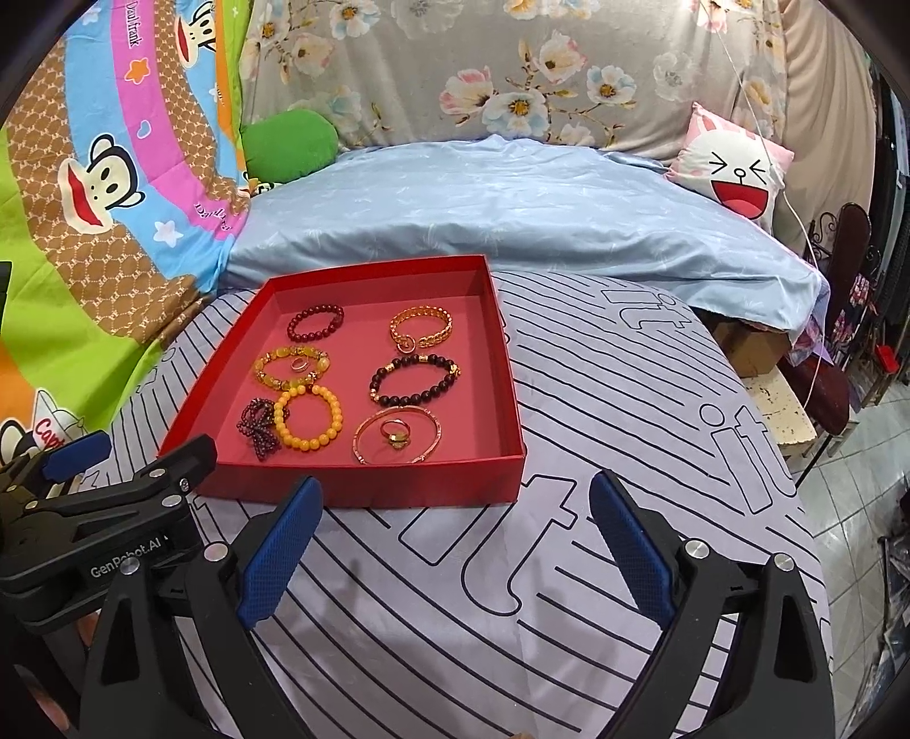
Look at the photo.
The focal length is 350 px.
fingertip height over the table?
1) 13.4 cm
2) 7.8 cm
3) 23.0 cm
2) 7.8 cm
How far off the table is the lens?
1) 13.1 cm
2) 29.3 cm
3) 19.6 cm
3) 19.6 cm
